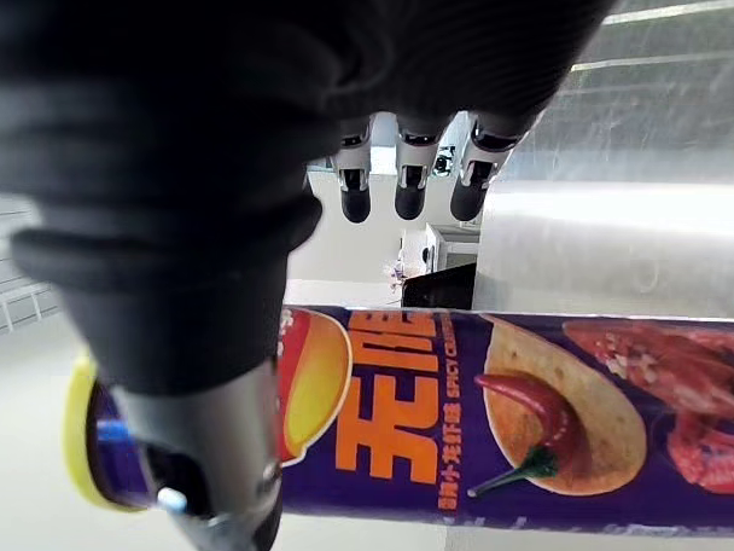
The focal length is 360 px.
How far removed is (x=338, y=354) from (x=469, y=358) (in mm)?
35

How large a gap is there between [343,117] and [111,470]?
0.100m

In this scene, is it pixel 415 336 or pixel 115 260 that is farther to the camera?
pixel 415 336

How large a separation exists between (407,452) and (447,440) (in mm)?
10

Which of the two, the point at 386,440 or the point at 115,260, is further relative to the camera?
the point at 386,440

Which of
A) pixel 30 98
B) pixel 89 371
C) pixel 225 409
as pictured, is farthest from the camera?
pixel 89 371

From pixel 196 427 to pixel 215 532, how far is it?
27mm

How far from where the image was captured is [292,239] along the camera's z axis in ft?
0.182

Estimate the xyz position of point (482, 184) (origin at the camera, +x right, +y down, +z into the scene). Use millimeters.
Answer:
(52, -42, 173)

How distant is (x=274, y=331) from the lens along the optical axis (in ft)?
0.205

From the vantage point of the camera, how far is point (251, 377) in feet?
0.199

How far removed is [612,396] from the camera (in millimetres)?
95

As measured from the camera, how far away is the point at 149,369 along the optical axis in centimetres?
5.3

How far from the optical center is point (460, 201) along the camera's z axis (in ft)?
0.614

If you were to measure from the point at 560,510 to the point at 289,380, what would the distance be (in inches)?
2.96

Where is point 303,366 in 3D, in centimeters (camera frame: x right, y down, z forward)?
(-1.7, 2.4, 9.5)

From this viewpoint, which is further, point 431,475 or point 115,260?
point 431,475

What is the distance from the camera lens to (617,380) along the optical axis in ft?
0.318

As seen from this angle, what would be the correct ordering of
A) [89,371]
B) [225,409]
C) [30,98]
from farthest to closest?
1. [89,371]
2. [225,409]
3. [30,98]

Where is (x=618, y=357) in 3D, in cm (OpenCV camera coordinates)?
(6.7, 2.2, 10.0)

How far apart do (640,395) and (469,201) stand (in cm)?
11.3

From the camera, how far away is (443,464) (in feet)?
0.297

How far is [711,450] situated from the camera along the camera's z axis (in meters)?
0.090
